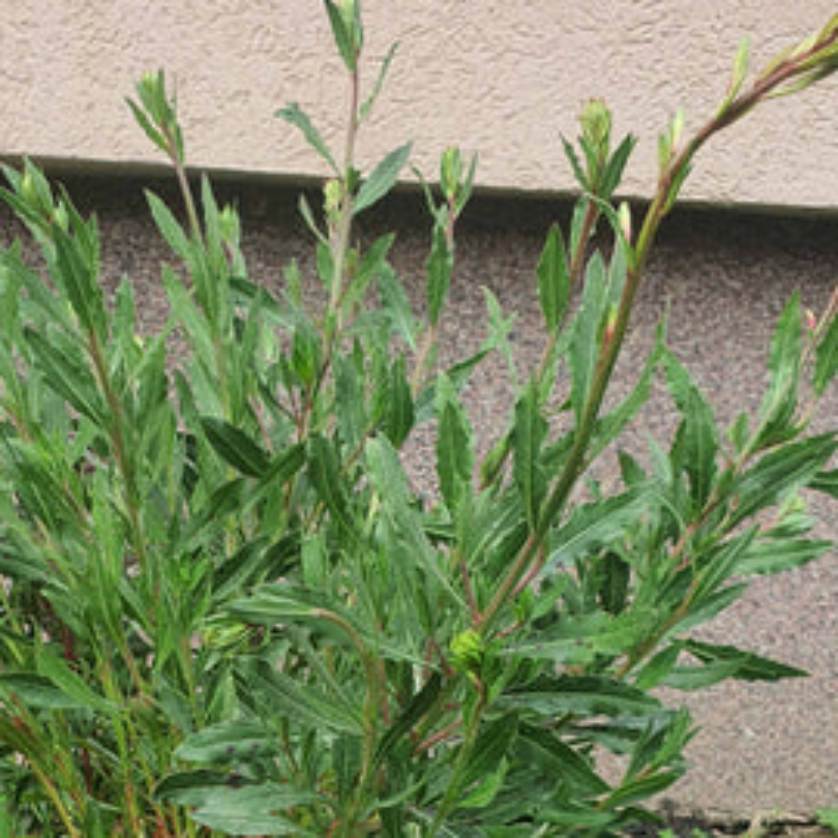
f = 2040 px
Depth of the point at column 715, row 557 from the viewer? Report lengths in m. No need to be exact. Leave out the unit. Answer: 1.16
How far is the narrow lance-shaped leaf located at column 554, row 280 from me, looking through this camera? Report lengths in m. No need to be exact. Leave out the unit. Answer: 1.06
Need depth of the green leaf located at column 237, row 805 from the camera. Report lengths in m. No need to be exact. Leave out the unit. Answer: 1.16
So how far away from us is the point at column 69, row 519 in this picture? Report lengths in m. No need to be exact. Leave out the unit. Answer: 1.19
